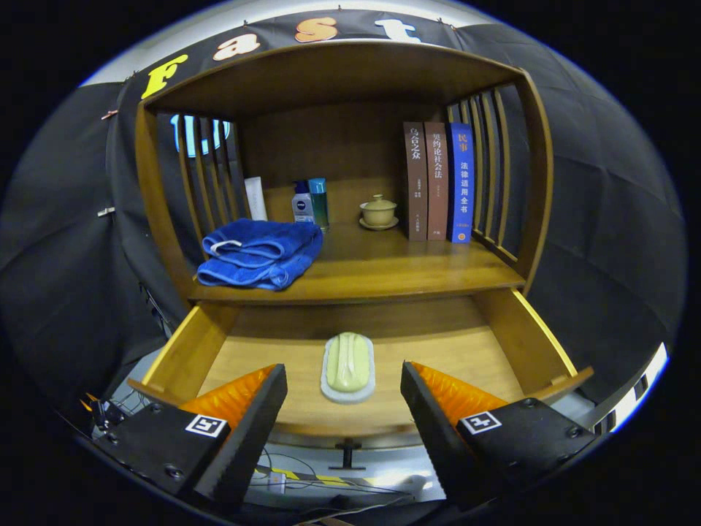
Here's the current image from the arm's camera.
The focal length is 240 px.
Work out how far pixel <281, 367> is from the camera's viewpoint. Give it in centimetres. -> 13
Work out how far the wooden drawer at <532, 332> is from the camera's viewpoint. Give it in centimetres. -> 23
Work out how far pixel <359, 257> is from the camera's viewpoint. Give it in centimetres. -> 41
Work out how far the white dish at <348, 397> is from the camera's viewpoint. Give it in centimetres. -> 26
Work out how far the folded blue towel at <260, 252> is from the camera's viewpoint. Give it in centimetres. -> 35
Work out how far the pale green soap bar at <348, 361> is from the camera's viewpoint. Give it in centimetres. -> 28
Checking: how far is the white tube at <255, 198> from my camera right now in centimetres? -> 50
